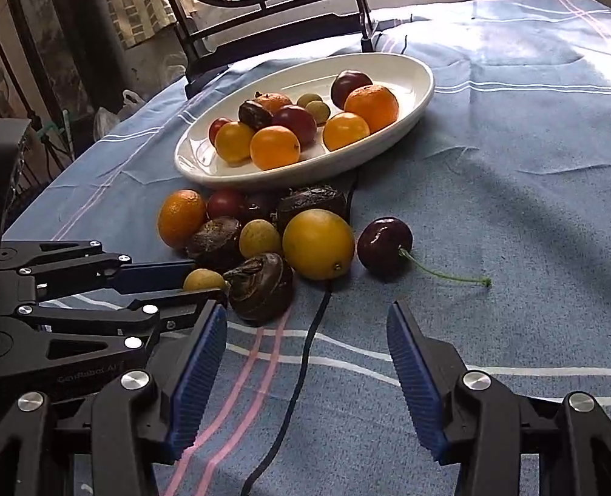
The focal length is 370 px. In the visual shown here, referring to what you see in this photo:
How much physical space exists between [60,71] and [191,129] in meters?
1.723

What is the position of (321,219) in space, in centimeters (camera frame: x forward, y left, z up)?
(19.5, -0.9, 1.5)

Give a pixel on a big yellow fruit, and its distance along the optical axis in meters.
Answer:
[318,243], 0.190 meters

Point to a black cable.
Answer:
(308, 342)

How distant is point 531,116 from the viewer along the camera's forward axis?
258mm

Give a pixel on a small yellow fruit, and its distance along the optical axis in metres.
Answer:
(204, 279), 0.210 metres

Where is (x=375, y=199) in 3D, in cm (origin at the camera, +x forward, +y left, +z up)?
(24.6, -4.7, 3.2)

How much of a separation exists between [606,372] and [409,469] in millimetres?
90

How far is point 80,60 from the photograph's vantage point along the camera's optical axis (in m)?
1.357

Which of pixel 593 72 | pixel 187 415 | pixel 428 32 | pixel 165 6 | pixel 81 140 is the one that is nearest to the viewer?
pixel 187 415

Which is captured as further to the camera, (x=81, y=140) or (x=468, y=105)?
(x=81, y=140)

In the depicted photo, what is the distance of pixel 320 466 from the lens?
0.406 ft

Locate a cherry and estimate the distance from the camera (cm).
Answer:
(384, 247), 18.5 cm

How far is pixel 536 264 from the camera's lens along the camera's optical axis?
165mm

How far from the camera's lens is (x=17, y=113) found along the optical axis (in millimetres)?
1785

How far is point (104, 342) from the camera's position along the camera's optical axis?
0.428 feet

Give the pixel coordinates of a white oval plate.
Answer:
(415,85)

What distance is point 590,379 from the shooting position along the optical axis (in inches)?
4.44

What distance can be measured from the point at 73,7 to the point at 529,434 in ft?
6.393

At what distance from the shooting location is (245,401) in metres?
0.163

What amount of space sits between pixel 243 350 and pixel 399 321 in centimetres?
10.6

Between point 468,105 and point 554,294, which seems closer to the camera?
point 554,294
